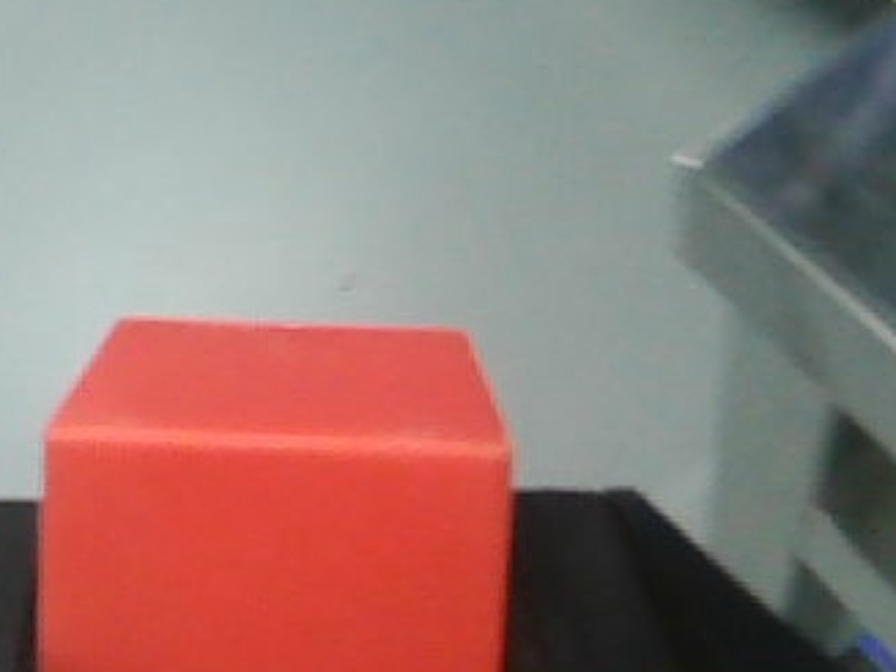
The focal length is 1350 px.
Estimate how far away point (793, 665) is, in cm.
9.0
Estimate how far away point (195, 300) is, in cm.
119.9
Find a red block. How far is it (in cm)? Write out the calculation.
Location: (278, 500)
Opposite edges: (42, 582), (504, 605)
Span in pixels = sqrt((504 - 42)**2 + (605 - 582)**2) = 463 px
Real span ~ 3.6 cm
Distance = focal length * real span / span in pixels = 1350 * 3.6 / 463 = 10.5 cm
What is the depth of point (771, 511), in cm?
42.7
